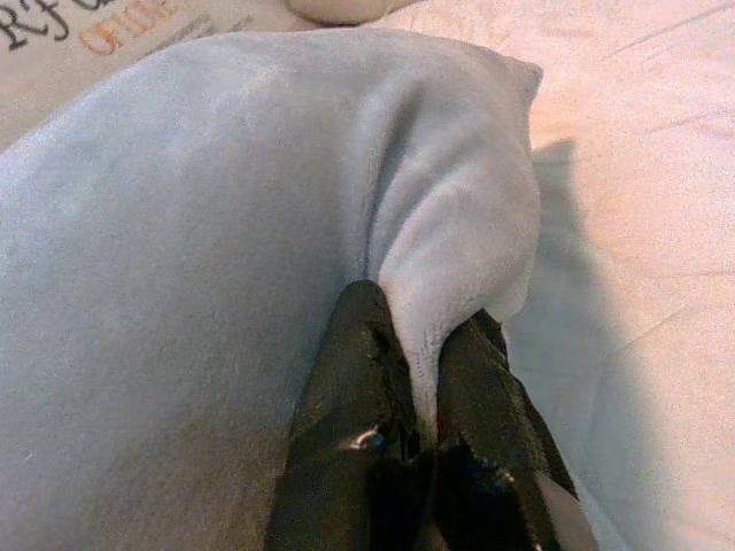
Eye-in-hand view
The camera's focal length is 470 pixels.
Q: Tell me how far into the scene the grey pillow at x=231, y=230 sits, measured from the camera. (Unit: m)
A: 0.092
Q: Which one is less deep in the scene, the spot at pixel x=455, y=222 or the spot at pixel x=687, y=193?
A: spot at pixel x=455, y=222
Q: Find out if the spot at pixel x=559, y=111 is farther than 0.91 m from the camera
(yes/no)
A: No
Q: How far do you reckon the grey pillow at x=231, y=230 is from the spot at pixel x=341, y=203? (Unit: m)
A: 0.025
